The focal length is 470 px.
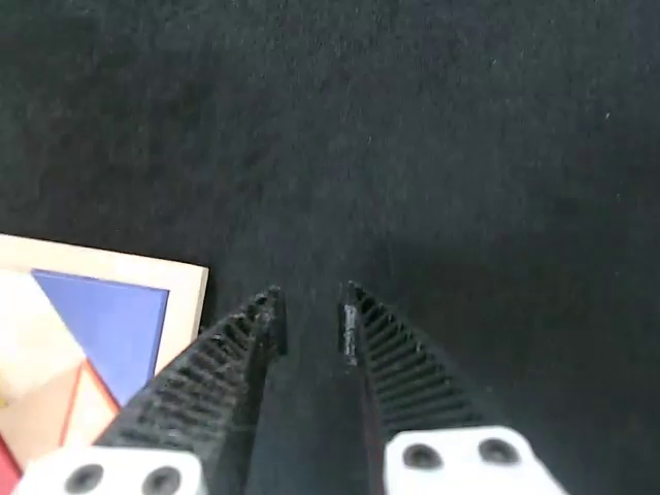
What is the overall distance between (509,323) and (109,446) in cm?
13.8

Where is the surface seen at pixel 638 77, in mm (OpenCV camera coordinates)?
(121, -62, 180)

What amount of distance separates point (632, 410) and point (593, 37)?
0.461 feet

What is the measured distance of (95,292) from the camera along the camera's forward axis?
0.531 feet

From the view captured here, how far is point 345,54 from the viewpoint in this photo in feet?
0.58

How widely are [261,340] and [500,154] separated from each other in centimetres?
11.7

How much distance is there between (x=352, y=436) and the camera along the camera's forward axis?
16.5 cm

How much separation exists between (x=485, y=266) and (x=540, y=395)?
5.0cm

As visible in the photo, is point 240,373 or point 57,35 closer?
point 240,373

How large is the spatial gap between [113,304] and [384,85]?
0.410 ft

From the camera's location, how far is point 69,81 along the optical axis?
174 millimetres

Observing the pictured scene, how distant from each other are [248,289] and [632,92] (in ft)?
0.54

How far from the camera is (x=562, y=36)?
0.18 metres

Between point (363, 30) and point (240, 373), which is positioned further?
point (363, 30)

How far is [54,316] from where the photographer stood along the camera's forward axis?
0.541ft

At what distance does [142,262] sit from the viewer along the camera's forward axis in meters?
0.17

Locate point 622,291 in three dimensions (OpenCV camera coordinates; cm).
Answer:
(10.9, 1.9, 17.2)

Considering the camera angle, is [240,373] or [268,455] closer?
[240,373]

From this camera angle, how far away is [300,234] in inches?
6.73

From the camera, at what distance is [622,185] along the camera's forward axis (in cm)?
17.6

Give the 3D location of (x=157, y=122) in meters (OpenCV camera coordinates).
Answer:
(-0.062, -0.044, 0.174)
